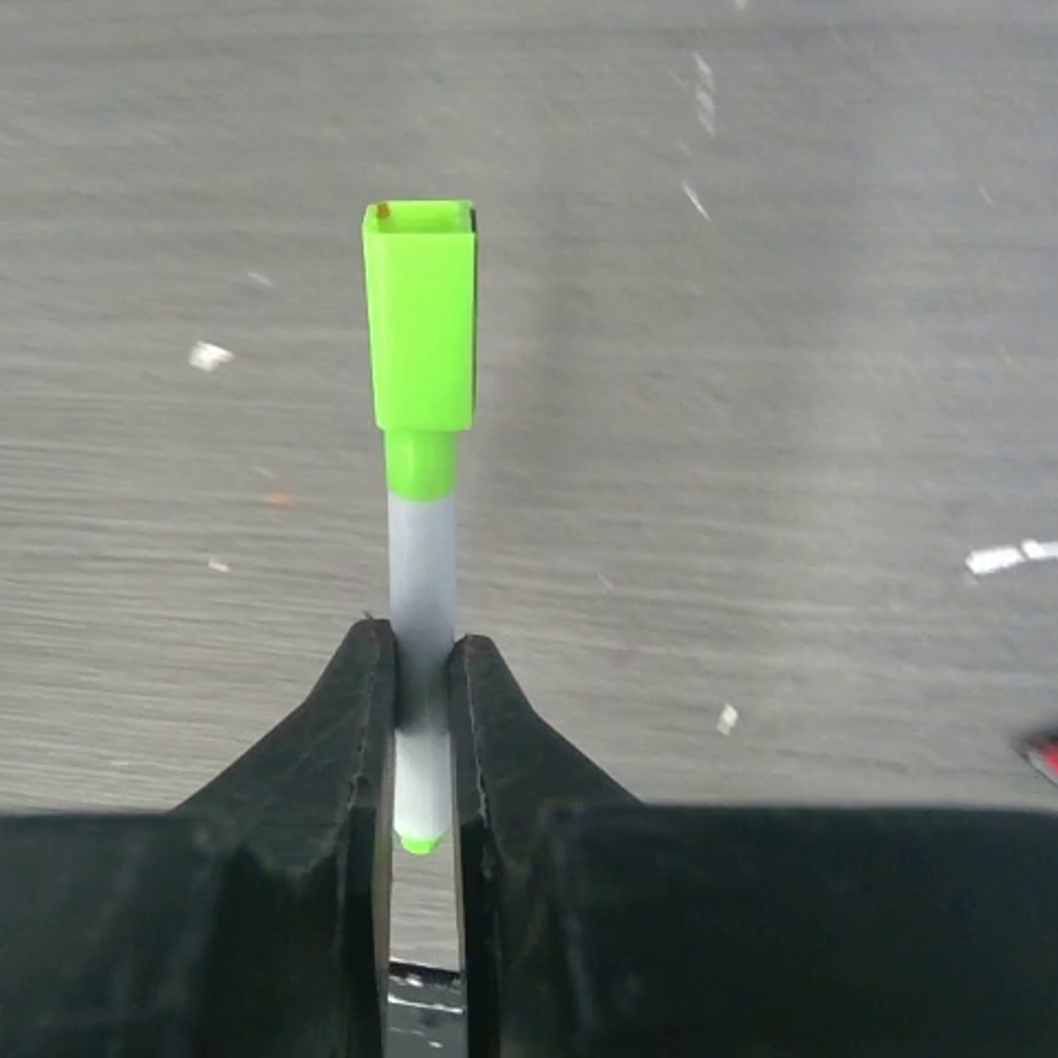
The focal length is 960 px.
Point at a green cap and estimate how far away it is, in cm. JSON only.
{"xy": [419, 232], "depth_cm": 10.1}
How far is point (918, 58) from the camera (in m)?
0.24
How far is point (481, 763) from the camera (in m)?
0.09
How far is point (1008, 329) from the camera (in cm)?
24.5
